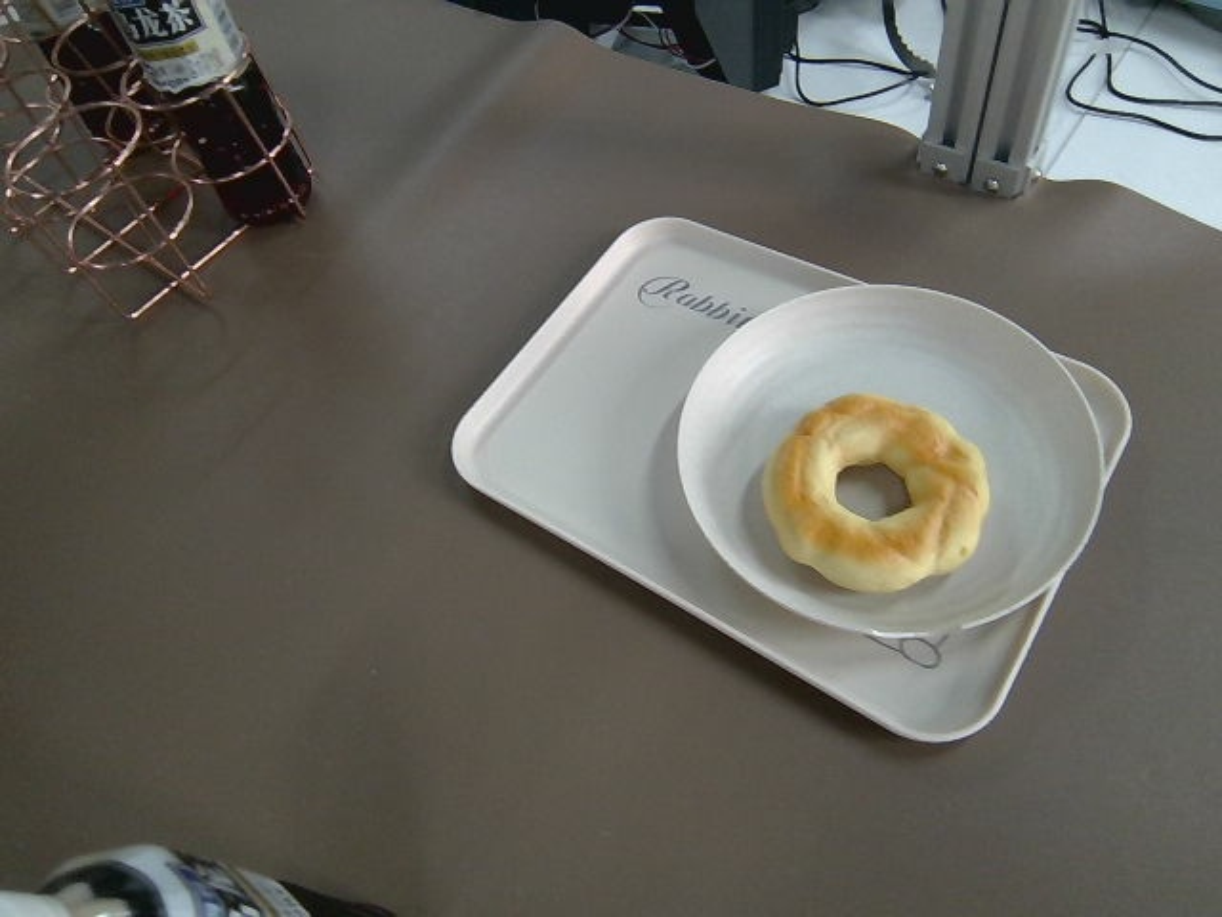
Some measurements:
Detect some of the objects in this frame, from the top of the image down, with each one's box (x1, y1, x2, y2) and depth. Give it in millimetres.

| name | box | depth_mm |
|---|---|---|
| dark sauce bottle | [109, 0, 311, 225] | 532 |
| dark sauce bottle | [13, 0, 134, 138] | 623 |
| copper wire basket | [0, 13, 313, 319] | 713 |
| white tray | [453, 218, 1130, 741] | 493 |
| white plate | [678, 285, 1104, 636] | 454 |
| bagel | [762, 394, 989, 592] | 411 |

